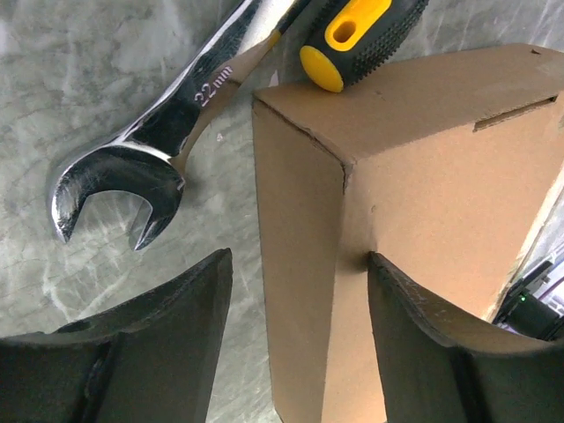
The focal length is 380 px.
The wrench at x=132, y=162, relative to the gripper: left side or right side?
left

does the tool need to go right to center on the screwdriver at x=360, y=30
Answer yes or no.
yes

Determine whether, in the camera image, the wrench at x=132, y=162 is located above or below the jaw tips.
above

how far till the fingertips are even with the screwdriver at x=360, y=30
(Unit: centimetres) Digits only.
5.0

